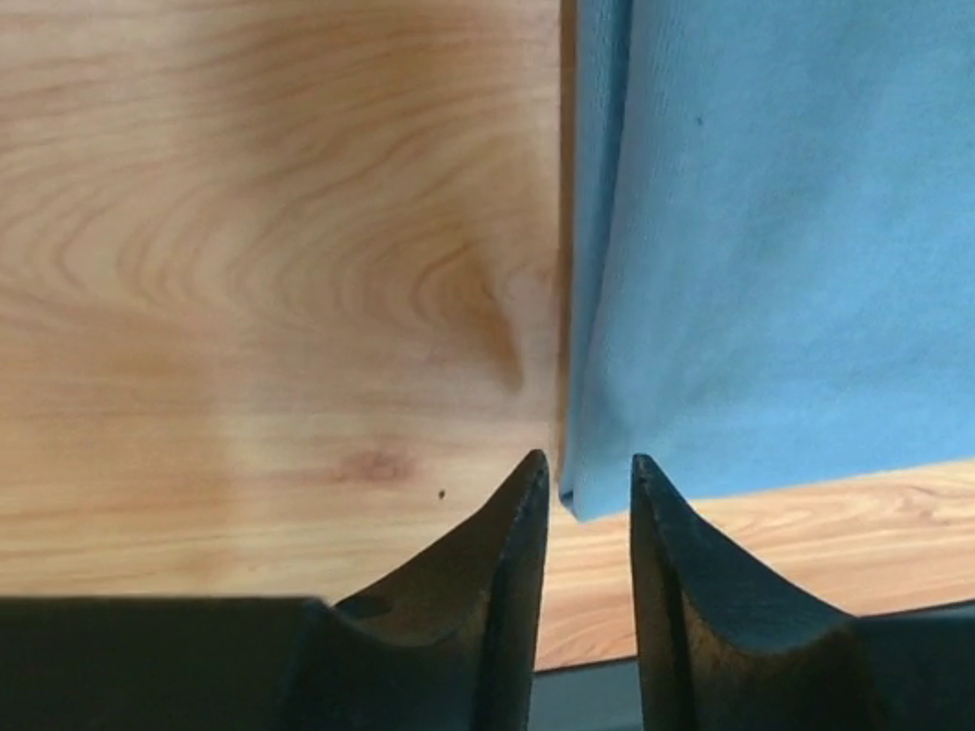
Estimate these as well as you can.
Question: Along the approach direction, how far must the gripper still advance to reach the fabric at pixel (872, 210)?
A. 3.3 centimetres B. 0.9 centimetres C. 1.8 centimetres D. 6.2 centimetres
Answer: A

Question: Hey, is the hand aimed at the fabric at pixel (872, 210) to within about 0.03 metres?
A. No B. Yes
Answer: A

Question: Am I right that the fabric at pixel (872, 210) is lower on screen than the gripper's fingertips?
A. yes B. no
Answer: B

